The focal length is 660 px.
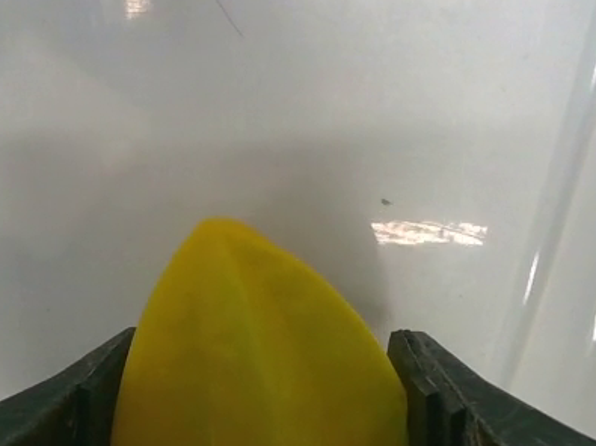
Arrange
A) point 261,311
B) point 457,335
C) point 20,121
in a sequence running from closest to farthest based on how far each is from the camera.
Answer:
point 261,311, point 20,121, point 457,335

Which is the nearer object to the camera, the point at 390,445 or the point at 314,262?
the point at 390,445

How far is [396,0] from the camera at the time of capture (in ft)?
0.451

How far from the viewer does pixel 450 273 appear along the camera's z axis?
160 millimetres

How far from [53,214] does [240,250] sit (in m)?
0.049

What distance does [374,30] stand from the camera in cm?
13.9

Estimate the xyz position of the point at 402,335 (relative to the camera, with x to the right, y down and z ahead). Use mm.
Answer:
(22, 24, 135)

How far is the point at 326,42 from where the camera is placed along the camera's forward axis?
0.455 feet

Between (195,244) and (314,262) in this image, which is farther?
(314,262)

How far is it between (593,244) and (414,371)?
0.245 ft

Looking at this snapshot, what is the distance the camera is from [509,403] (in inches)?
3.78

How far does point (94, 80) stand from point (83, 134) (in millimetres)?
11

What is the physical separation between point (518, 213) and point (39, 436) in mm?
117

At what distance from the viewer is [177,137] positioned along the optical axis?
14.1cm

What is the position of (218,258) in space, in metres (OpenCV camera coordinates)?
(-0.014, 0.007, 0.118)

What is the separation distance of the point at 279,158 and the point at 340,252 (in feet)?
0.088

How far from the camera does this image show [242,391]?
0.111m

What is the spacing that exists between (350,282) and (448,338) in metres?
0.031

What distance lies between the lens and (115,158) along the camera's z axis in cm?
14.1

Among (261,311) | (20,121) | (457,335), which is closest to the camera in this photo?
(261,311)

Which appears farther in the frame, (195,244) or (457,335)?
(457,335)

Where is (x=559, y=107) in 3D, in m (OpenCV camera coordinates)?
(0.059, -0.026, 0.149)

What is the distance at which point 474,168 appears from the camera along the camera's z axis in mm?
151
